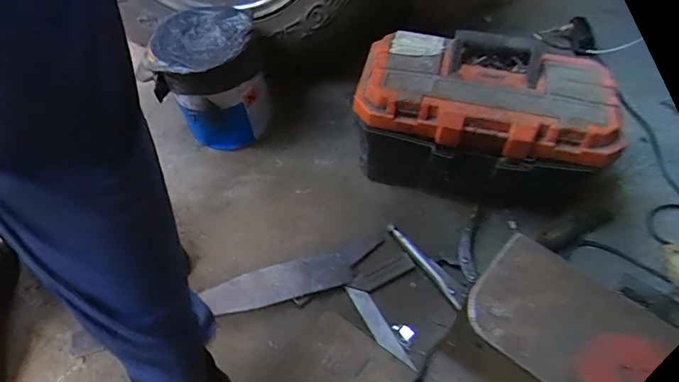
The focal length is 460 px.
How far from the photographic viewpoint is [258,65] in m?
0.875

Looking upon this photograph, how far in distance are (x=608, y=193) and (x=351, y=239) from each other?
47.6 centimetres

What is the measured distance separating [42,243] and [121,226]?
48 mm

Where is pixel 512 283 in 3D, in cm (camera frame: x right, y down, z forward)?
(16.8, 9.0, 44.9)

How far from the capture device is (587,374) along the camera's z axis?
1.294 ft

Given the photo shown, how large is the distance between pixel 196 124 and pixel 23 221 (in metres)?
0.572

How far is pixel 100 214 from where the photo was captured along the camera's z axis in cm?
27.0

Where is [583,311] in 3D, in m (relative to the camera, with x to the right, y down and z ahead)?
(0.229, 0.113, 0.432)

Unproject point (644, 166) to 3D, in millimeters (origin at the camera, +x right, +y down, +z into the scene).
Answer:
(571, -46, 863)

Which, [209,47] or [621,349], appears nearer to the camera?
[621,349]

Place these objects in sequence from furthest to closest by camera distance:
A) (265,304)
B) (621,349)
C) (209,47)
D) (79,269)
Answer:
1. (209,47)
2. (265,304)
3. (621,349)
4. (79,269)

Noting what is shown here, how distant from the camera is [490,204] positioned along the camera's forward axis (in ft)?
2.486

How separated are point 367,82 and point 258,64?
259 mm

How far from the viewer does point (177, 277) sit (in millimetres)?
382

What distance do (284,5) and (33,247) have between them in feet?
2.152

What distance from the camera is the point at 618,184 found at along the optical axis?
838 millimetres

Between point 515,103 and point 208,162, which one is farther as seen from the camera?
point 208,162

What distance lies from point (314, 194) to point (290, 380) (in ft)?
1.080

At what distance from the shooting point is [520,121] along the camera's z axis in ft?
2.190

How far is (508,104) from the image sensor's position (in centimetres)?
68.3

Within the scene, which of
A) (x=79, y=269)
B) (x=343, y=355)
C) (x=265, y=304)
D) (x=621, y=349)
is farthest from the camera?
(x=265, y=304)

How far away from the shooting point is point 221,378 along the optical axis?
50.1 cm

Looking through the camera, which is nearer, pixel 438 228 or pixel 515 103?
pixel 515 103
